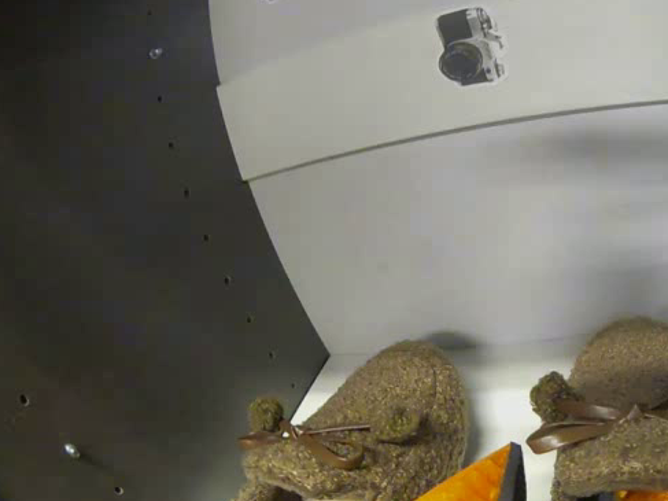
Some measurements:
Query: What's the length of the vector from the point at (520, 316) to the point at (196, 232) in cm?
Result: 19.6
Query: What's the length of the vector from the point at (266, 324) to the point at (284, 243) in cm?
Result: 5.8
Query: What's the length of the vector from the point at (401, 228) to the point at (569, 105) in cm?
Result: 11.8
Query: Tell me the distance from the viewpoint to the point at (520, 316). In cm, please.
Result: 24.3
